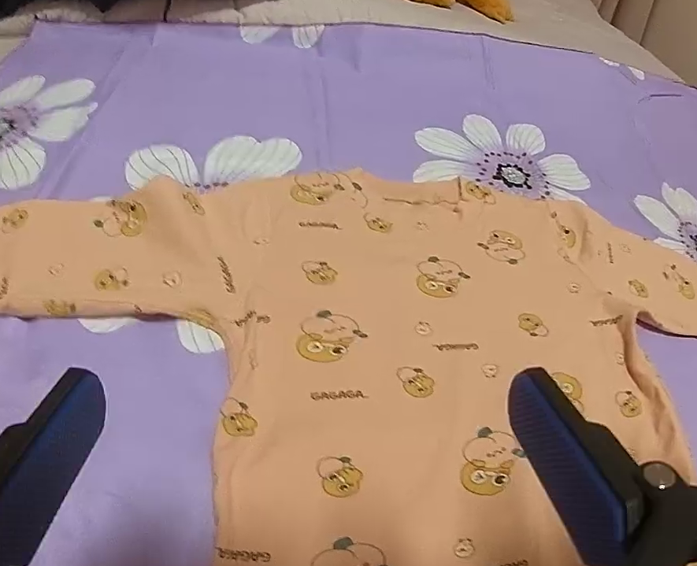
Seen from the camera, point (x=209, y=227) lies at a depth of 37.5 cm.
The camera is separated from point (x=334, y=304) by 34.9 cm.
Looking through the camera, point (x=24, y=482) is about 7.0 cm away.
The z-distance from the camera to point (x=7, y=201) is 35.0 cm.
